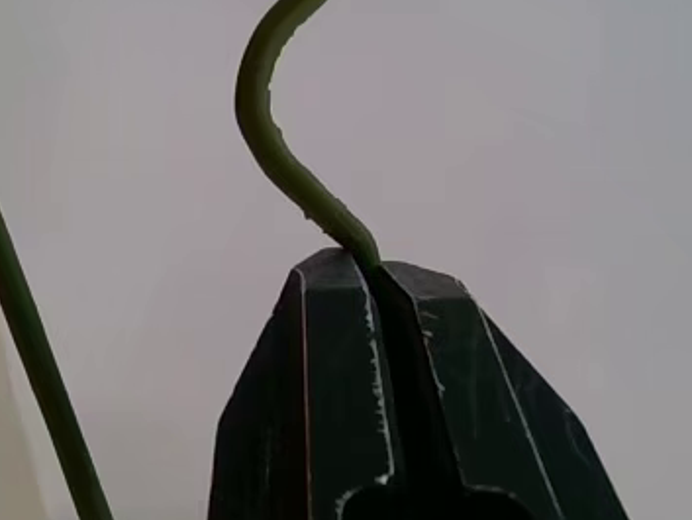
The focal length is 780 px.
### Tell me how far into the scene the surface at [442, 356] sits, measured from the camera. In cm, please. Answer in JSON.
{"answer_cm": 7.0}

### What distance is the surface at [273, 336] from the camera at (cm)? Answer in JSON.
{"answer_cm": 7.3}

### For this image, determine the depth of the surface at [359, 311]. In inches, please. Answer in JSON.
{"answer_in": 2.9}

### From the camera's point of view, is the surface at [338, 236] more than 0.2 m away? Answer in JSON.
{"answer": false}

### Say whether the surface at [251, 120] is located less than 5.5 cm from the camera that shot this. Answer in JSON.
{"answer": false}

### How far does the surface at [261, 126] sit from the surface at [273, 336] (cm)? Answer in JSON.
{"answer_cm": 2.7}

